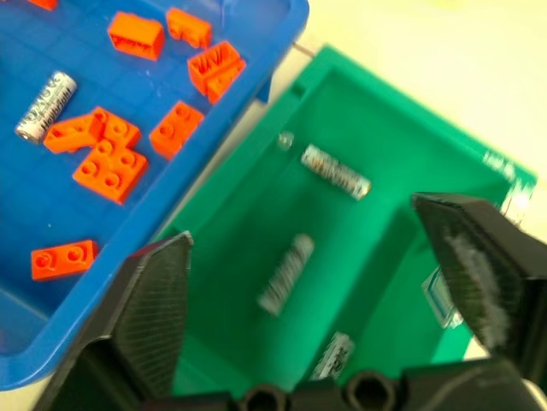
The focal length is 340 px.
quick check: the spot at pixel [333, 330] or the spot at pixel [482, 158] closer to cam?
the spot at pixel [482, 158]
